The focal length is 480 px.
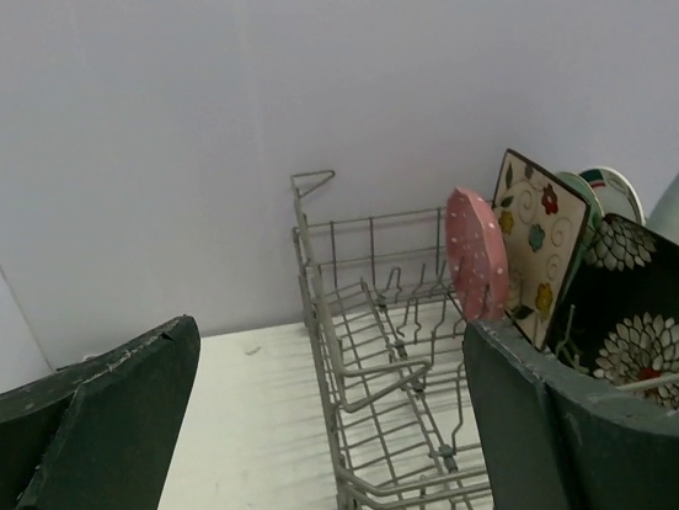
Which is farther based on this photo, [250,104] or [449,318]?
[449,318]

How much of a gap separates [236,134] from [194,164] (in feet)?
0.230

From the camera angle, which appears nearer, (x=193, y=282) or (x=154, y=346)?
(x=154, y=346)

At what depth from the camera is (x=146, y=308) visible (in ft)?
2.452

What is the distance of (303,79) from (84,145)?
0.295m

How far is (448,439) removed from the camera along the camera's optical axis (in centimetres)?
55.0

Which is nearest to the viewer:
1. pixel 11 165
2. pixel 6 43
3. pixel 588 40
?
pixel 6 43

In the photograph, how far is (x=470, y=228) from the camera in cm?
61.4

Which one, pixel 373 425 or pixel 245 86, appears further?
pixel 245 86

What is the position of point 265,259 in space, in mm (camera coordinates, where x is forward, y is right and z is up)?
(747, -114, -7)

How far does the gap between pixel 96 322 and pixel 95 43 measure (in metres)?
0.398

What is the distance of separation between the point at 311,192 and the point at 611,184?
0.415 m

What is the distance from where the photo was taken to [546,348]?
62.2 cm

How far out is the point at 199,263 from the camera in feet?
2.395

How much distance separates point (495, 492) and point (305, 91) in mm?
605

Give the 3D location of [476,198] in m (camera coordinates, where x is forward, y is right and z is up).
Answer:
(0.600, 0.170, 0.069)

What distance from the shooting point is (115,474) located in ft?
0.317

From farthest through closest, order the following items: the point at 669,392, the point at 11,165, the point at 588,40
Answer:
the point at 588,40
the point at 11,165
the point at 669,392

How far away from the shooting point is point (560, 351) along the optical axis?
0.602 m

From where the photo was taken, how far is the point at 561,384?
8.7 cm

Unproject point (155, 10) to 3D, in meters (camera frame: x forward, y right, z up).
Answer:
(0.576, -0.216, 0.286)

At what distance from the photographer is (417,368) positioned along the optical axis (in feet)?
2.137

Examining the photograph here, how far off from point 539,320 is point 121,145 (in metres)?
0.588
